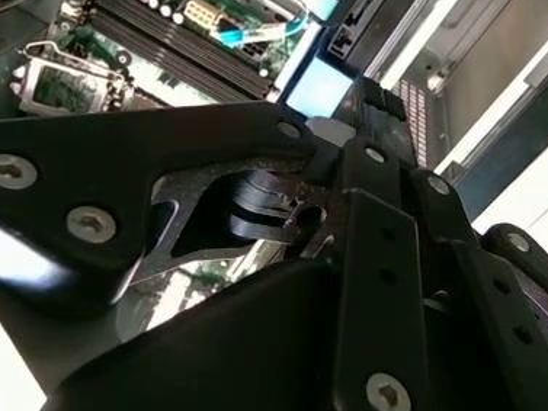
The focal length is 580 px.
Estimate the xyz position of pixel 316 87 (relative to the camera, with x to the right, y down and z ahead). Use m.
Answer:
(0.019, -0.052, 0.251)

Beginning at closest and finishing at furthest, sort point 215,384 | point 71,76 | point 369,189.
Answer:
point 215,384
point 369,189
point 71,76

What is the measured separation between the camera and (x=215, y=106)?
0.112m

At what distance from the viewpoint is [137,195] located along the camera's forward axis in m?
0.084

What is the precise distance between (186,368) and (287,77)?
20.9cm

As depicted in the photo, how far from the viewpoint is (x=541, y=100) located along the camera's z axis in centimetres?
21.3

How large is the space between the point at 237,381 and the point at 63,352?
22 millimetres

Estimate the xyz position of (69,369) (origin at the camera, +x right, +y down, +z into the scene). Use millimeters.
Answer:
(-24, 19, 73)

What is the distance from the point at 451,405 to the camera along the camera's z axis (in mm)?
77

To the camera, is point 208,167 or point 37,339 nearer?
point 37,339

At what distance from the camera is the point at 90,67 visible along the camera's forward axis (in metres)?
0.426

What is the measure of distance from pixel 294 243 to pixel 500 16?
306 millimetres

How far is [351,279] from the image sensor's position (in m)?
0.080

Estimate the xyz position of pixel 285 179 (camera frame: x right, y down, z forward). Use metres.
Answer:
(0.002, -0.005, 0.114)

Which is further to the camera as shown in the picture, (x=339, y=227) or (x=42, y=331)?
(x=339, y=227)

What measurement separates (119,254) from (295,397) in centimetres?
2.8

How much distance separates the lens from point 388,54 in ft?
0.796

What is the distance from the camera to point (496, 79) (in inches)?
11.68

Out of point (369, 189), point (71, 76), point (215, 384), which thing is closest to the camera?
point (215, 384)

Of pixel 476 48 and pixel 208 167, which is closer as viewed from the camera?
pixel 208 167

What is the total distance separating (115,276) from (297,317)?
24 mm

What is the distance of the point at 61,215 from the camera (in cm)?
7.6

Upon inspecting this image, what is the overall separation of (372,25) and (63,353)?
19.5 centimetres
